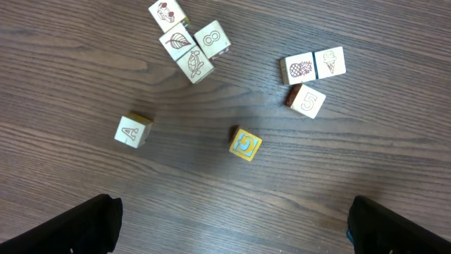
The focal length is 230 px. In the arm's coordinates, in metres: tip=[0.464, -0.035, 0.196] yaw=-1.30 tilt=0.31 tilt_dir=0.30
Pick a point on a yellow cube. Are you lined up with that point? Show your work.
Yellow cube: pixel (246, 142)
Where the gripper would land: (227, 130)
Gap right in the picture ~ 0.024 m
Gap up in the picture ~ -0.009 m
Picture right, in the arm's axes = (cos(yaw), sin(yaw)) = (cos(-1.30), sin(-1.30)) = (0.267, -0.964)
Picture up, in the arm's axes = (-sin(yaw), cos(yaw)) = (0.964, 0.267)
Move = gap right * picture right + gap up * picture up = 0.024 * (0.267, -0.964) + (-0.009) * (0.964, 0.267) = (-0.002, -0.026) m
New position = tip + move = (0.464, -0.035) + (-0.002, -0.026) = (0.462, -0.061) m
Distance to move = sqrt((-0.002)**2 + (-0.026)**2) = 0.026 m
Lined up (within 0.02 m)? 0.026 >= 0.02, so no
